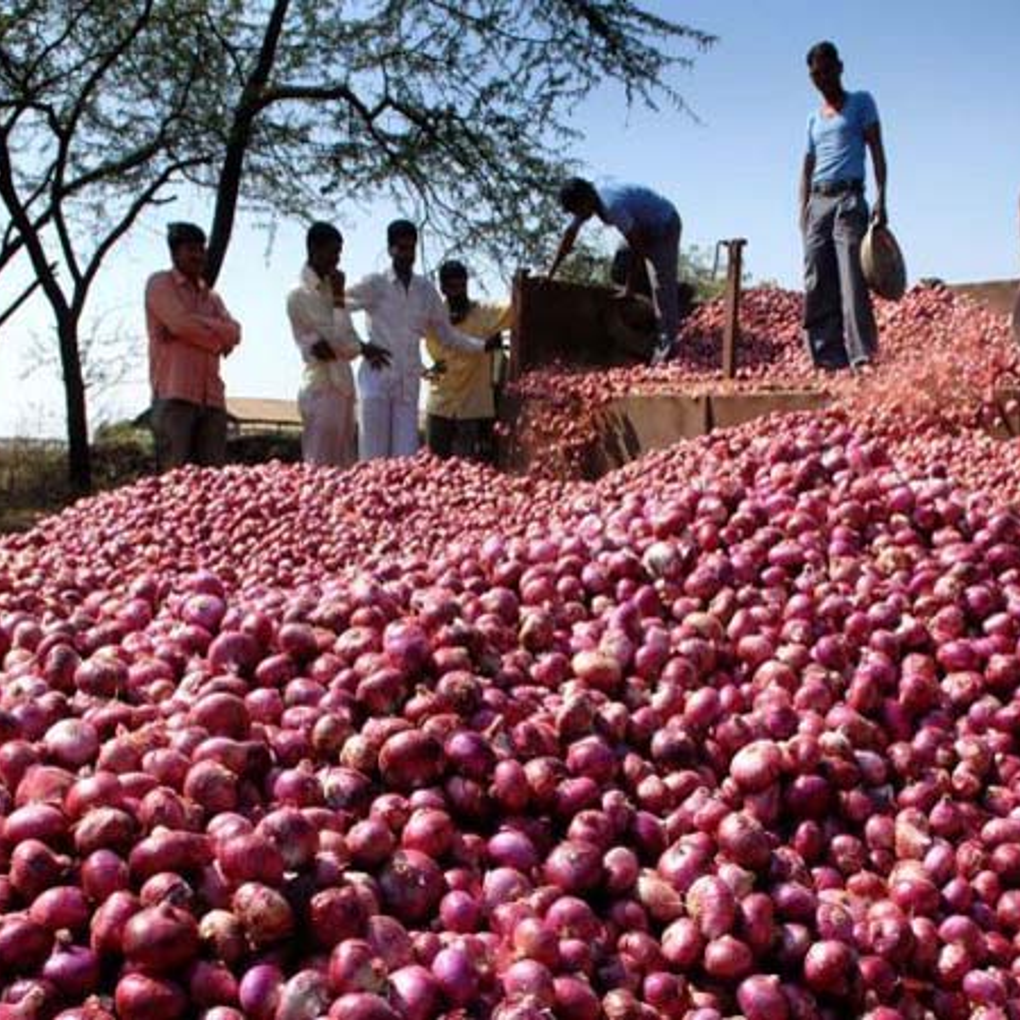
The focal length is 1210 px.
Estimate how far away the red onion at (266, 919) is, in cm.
147.1
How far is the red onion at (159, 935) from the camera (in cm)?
139.9
